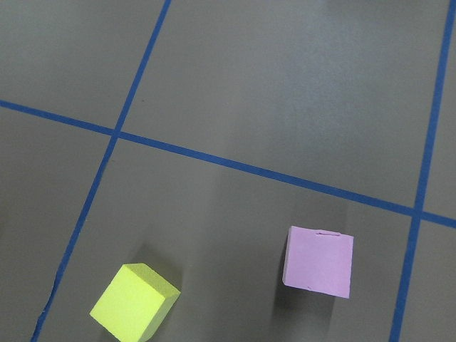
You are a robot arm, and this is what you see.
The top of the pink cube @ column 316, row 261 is 6 centimetres above the table.
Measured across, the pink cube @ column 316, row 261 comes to 6 centimetres.
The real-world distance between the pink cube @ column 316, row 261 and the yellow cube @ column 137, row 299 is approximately 19 centimetres.
